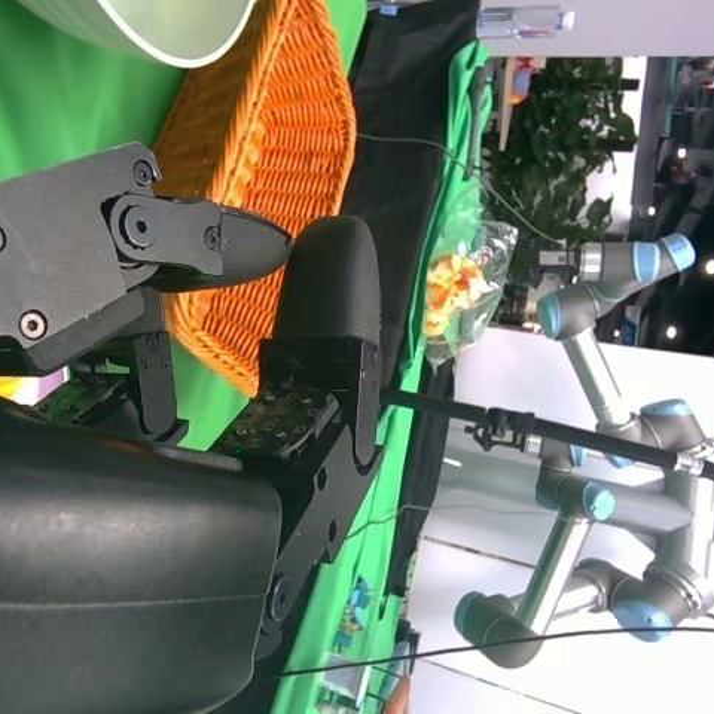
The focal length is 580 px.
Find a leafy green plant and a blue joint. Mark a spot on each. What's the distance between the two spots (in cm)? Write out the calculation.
Leafy green plant: at (567, 133), depth ≈ 400.8 cm
Blue joint: at (682, 252), depth ≈ 109.7 cm
Offset across the image ≈ 179.5 cm
Depth offset = 400.8 − 109.7 = 291.1 cm
Straight-line distance = √(offset across the image² + depth offset²) = √(179.5² + 291.1²) = 342.0 cm
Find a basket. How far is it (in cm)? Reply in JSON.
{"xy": [286, 149], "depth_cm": 53.1}
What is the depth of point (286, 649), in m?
0.760
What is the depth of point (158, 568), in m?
0.080
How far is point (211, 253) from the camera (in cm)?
13.2
